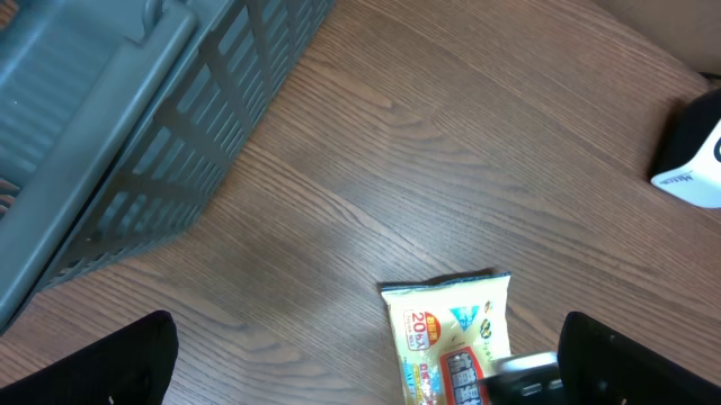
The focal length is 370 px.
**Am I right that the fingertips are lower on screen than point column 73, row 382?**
No.

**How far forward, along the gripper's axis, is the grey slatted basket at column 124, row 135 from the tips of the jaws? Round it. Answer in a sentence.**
Along where the gripper points, the separation between its tips and the grey slatted basket at column 124, row 135 is 0.06 meters.

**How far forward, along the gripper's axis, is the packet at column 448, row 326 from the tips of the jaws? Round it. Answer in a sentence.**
Along where the gripper points, the separation between its tips and the packet at column 448, row 326 is 0.22 meters.

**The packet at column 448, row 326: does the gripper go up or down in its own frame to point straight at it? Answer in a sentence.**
In the end effector's frame, pointing straight at the packet at column 448, row 326 requires the gripper to move down.

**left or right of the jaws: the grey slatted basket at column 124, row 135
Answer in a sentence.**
For alignment with the grey slatted basket at column 124, row 135, the direction of travel is left.

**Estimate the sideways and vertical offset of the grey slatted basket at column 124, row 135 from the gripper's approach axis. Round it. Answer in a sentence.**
To center the grey slatted basket at column 124, row 135 on the tool axis, the gripper moves 0.09 meters to the left and 0.04 meters up.

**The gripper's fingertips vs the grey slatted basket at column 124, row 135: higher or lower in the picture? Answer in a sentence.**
The gripper's fingertips are lower in the picture.

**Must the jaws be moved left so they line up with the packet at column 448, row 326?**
no

